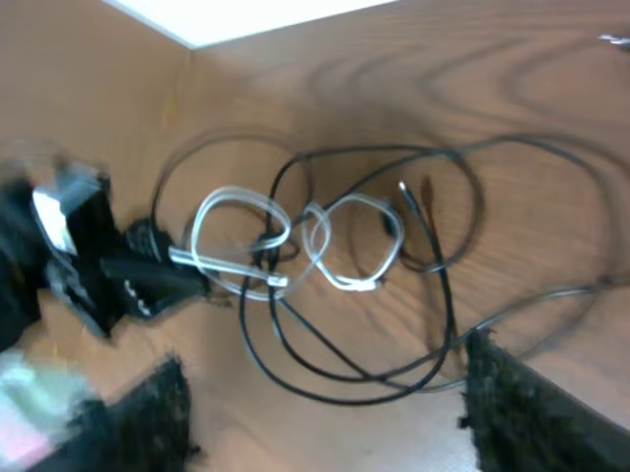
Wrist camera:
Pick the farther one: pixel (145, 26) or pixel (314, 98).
pixel (145, 26)

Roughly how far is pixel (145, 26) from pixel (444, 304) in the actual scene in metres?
0.893 m

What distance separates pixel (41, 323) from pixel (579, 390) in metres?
0.408 m

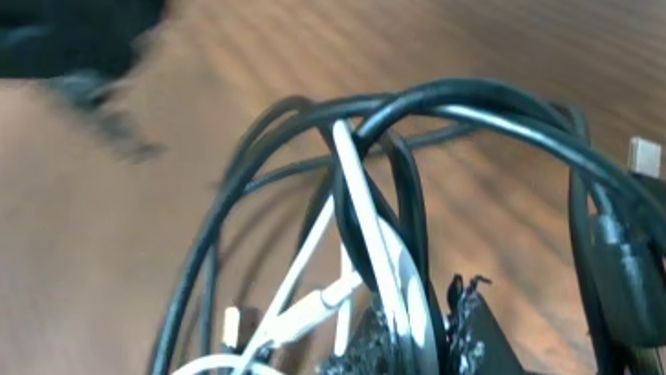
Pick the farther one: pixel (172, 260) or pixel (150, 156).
pixel (150, 156)

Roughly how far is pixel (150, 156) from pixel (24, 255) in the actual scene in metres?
0.082 m

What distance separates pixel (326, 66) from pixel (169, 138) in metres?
0.093 m

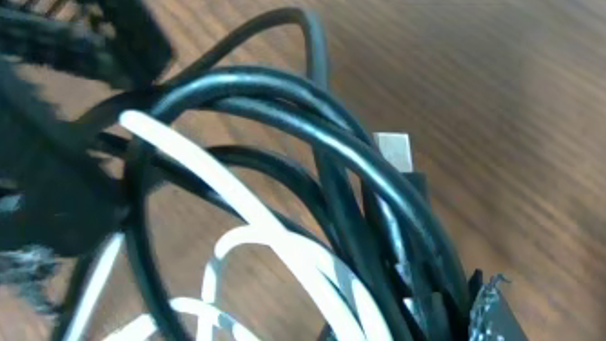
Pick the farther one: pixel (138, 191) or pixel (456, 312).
pixel (138, 191)

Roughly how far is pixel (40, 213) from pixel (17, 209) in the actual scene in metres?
0.003 m

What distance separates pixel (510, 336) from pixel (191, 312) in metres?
0.195 m

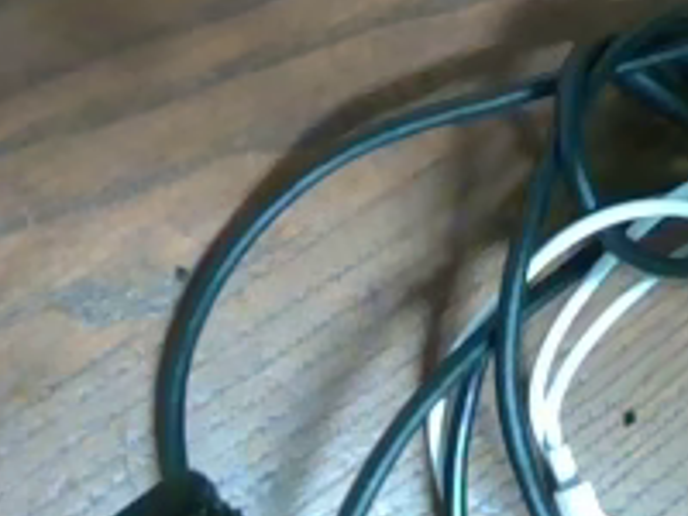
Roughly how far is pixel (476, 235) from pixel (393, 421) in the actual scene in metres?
0.040 m

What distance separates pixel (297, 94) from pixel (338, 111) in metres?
0.009 m

